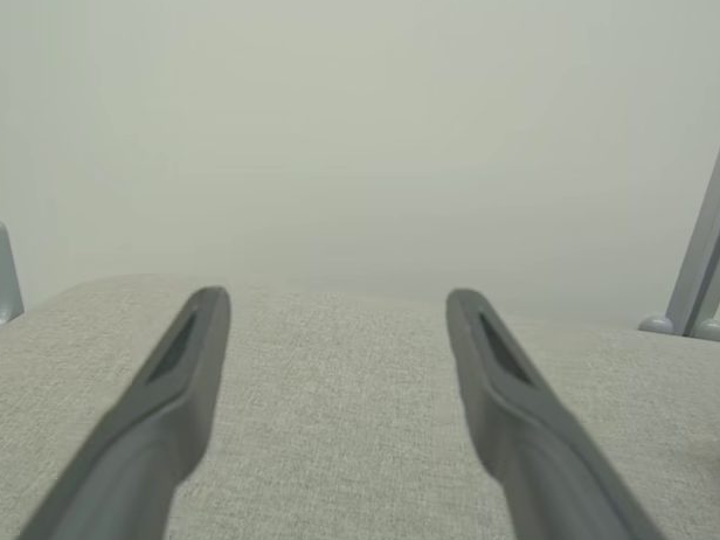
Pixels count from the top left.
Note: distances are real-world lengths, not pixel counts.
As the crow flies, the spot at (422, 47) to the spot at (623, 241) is 0.336 meters.
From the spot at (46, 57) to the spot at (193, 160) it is 0.239 meters.
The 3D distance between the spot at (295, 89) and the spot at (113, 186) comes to 0.313 meters.
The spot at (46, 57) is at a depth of 0.753 meters.
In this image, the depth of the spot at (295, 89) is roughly 0.702 meters.
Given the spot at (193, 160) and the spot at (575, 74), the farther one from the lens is the spot at (193, 160).
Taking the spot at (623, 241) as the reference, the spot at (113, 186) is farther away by 0.117 meters.
